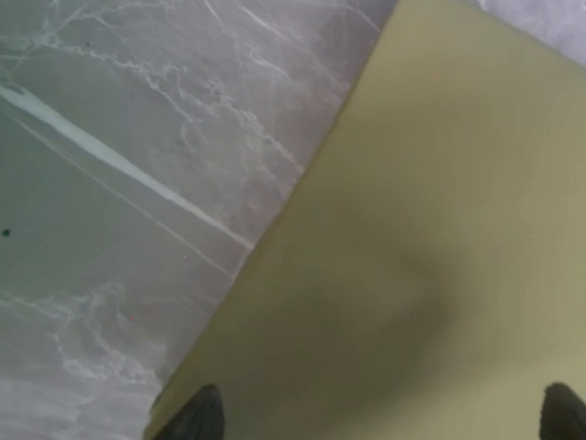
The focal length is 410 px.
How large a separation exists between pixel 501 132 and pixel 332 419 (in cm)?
10.7

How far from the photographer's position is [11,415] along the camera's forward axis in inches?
6.42

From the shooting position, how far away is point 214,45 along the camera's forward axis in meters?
0.147

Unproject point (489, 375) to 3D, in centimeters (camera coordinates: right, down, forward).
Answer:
(6.6, 4.9, 13.4)

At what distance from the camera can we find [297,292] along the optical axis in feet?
0.475

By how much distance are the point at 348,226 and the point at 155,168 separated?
0.221ft

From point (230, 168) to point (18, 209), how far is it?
69 mm

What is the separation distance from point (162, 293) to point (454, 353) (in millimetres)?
100

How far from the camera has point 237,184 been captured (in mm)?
148

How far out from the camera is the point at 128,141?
153mm

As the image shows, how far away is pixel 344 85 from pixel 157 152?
0.067 m

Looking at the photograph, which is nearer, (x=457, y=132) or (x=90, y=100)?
(x=457, y=132)

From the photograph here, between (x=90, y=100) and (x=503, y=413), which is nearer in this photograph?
(x=503, y=413)

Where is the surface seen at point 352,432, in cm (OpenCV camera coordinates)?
(2.1, 6.5, 14.4)

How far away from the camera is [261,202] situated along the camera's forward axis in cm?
14.7

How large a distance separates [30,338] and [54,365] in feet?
0.037

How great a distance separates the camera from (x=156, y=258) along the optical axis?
0.154m

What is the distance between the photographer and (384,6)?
13.7cm

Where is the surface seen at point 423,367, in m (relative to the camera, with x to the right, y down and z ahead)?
(0.044, 0.046, 0.138)

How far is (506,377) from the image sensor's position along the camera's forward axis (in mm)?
133
